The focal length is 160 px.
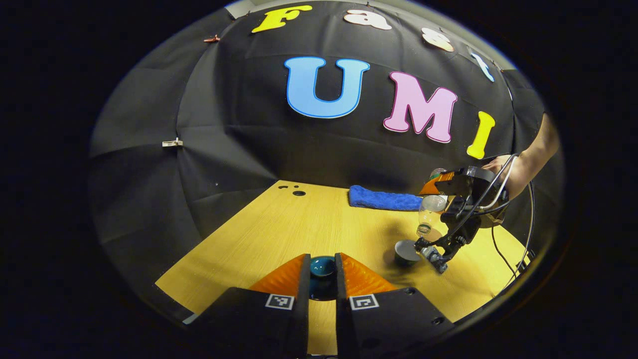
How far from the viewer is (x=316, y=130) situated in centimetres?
60.6

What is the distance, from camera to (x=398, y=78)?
43.8cm

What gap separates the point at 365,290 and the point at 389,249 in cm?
34.4

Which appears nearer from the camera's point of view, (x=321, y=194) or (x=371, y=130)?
(x=371, y=130)

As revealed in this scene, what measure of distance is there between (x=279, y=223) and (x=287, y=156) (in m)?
0.360

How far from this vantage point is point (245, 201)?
2.551 ft

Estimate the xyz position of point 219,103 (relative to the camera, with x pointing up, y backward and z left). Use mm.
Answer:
(421, -531, 453)

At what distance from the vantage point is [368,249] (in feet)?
1.185

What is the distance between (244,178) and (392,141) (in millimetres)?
707

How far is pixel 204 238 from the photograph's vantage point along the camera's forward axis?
0.623 meters

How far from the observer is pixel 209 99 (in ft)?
1.611

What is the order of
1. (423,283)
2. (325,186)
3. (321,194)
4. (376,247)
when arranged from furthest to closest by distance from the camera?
(325,186) > (321,194) > (376,247) > (423,283)

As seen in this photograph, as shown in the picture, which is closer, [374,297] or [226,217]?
[374,297]

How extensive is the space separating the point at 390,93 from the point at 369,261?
65.2 centimetres

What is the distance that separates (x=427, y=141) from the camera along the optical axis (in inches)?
22.21

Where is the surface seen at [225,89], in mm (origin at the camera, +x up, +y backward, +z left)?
(495, -500, 425)

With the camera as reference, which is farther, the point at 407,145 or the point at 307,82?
the point at 407,145

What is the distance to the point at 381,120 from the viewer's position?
0.553 m

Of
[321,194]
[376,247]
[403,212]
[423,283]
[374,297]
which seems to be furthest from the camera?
[321,194]

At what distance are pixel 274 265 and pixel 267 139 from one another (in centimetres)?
56.1

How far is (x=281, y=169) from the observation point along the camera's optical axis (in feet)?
2.380

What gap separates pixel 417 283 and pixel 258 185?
786mm

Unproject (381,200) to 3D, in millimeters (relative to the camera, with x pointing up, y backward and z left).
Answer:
(-70, -638, -264)
